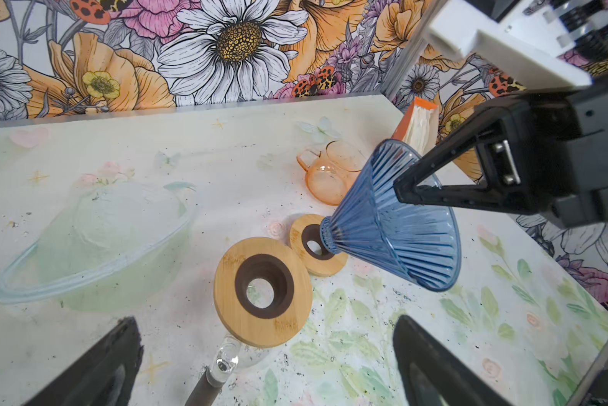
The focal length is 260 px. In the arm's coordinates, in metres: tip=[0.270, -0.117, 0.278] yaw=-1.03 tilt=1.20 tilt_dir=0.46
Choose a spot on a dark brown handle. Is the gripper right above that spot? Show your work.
Dark brown handle: at (204, 393)
Where the gripper would land: (215, 402)
Error right in the image ≈ -0.014 m
Error up in the image ≈ 0.002 m
Image right, in the arm's axes = (cos(yaw), sin(yaw)) = (cos(-1.03), sin(-1.03)) = (0.515, -0.857)
Image up, in the arm's axes = (-sin(yaw), cos(yaw)) = (0.857, 0.515)
Move = error right · image right + error up · image up = -0.014 · (0.515, -0.857) + 0.002 · (0.857, 0.515) = (-0.005, 0.013) m
New position = tip + move = (0.270, -0.117) + (-0.005, 0.013) = (0.265, -0.104) m
Distance to move = √((-0.005)² + 0.013²) = 0.014 m
Lined up (within 0.02 m)? 0.014 < 0.02, so yes
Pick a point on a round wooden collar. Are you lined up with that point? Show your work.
Round wooden collar: at (258, 258)
Where the gripper would land: (215, 402)
Error right in the image ≈ 0.023 m
Error up in the image ≈ 0.104 m
Image right, in the arm's axes = (cos(yaw), sin(yaw)) = (cos(-1.03), sin(-1.03)) = (0.515, -0.857)
Image up, in the arm's axes = (-sin(yaw), cos(yaw)) = (0.857, 0.515)
Move = error right · image right + error up · image up = 0.023 · (0.515, -0.857) + 0.104 · (0.857, 0.515) = (0.101, 0.034) m
New position = tip + move = (0.270, -0.117) + (0.101, 0.034) = (0.371, -0.083) m
Distance to move = √(0.101² + 0.034²) = 0.107 m
Lined up (within 0.02 m)? 0.107 ≥ 0.02, so no
